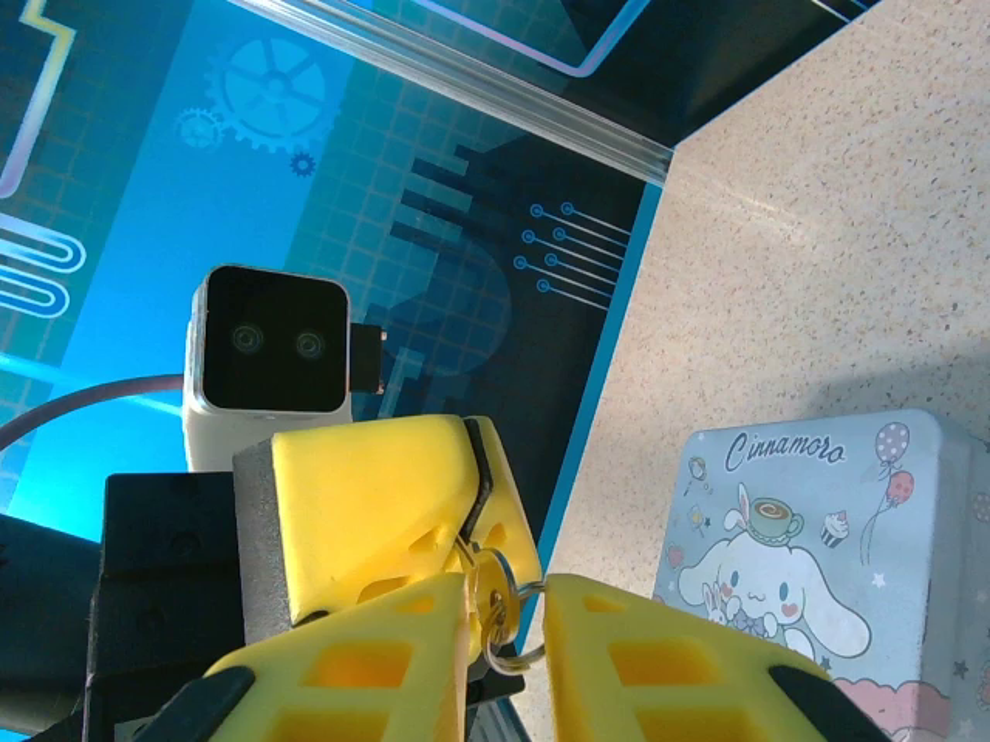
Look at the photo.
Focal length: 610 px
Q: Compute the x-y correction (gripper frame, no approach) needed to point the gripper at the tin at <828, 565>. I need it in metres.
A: right: 0.139 meters and down: 0.113 meters
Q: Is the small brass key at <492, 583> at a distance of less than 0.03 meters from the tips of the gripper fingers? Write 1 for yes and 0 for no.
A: 1
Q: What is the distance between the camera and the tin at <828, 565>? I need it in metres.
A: 0.256 meters
